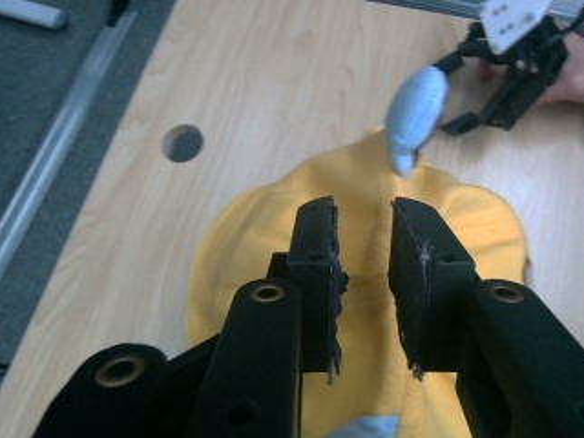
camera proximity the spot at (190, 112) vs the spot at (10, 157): the spot at (190, 112)
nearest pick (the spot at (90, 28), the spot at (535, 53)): the spot at (535, 53)
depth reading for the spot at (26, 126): 1.28 m
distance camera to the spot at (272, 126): 0.47 m
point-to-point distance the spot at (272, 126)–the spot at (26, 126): 1.13 m
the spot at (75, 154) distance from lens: 1.22 m
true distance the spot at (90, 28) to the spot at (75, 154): 0.46 m
